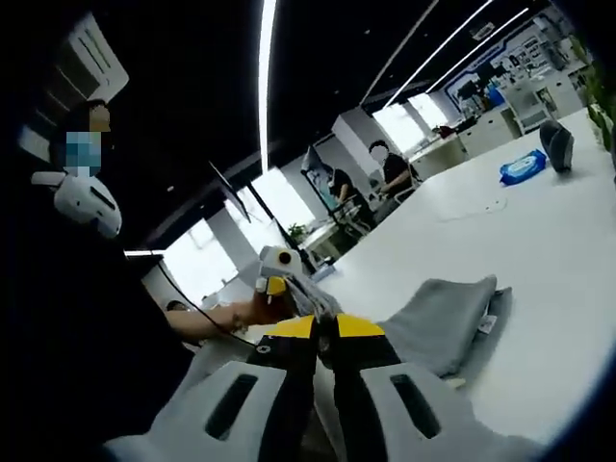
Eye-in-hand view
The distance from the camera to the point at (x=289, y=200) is 501.2 cm.
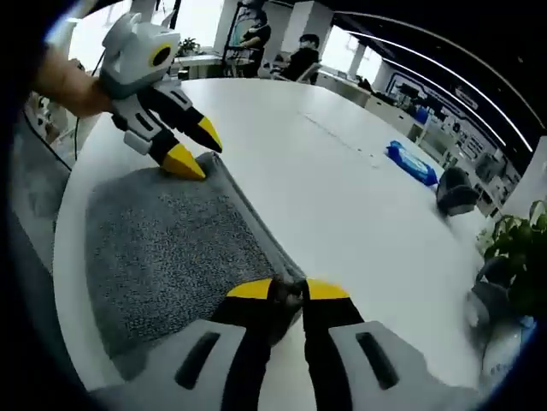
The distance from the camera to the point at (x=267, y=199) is 20.8 cm.
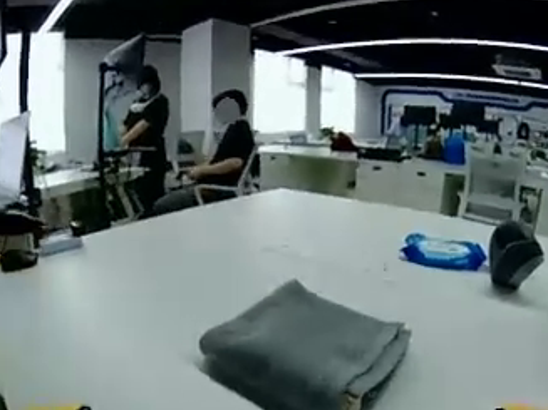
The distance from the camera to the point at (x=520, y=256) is 48.6 cm.
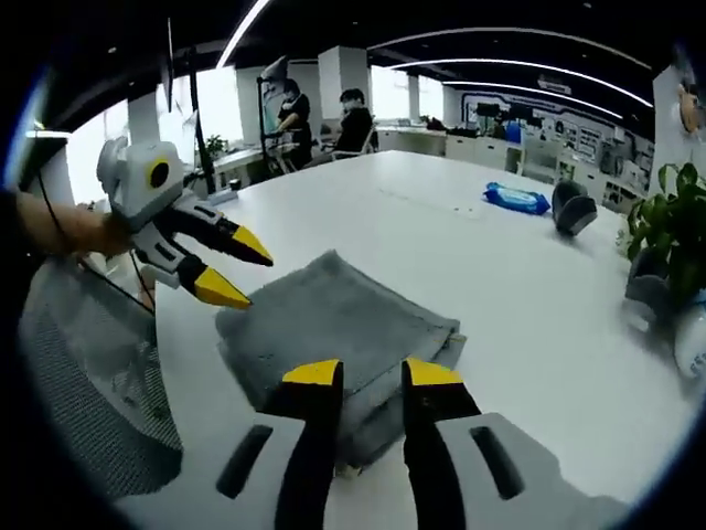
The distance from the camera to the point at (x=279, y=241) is 39.4 cm.
